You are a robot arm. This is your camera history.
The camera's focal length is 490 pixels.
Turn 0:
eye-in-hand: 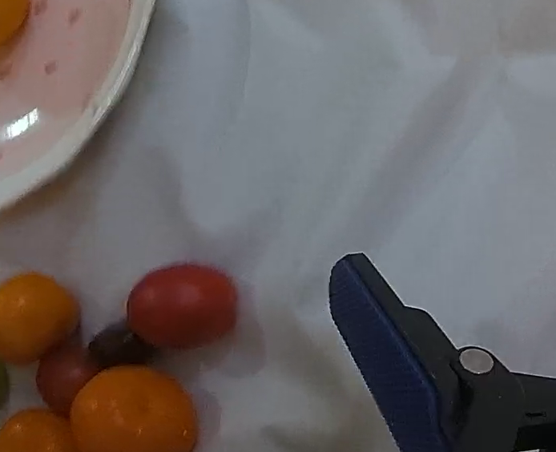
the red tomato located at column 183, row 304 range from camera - 6.4 inches
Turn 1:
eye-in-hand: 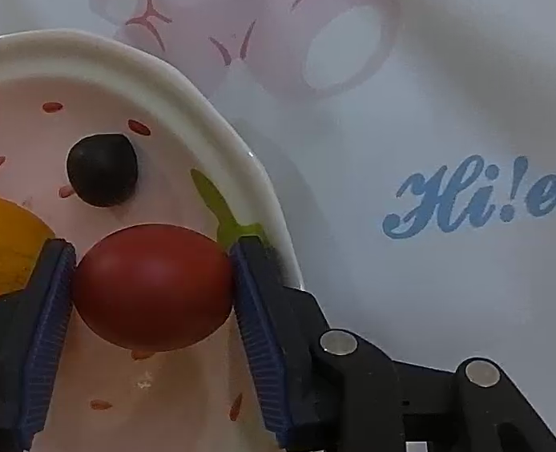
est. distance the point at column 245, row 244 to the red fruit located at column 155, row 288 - 1.0 inches
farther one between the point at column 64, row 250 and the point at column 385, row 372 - the point at column 64, row 250
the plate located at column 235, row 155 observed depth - 5.0 inches
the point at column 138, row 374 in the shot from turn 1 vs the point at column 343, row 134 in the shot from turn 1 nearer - the point at column 343, row 134 in the shot from turn 1
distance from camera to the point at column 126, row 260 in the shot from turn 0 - 7.4 inches
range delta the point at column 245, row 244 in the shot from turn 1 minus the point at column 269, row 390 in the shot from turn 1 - 1.3 inches
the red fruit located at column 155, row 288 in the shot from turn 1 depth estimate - 4.0 inches
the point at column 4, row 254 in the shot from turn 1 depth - 4.8 inches
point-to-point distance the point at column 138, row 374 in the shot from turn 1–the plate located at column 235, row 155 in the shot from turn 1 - 3.3 inches
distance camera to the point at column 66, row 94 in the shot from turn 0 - 7.8 inches
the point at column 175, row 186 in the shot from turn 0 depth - 7.1 inches
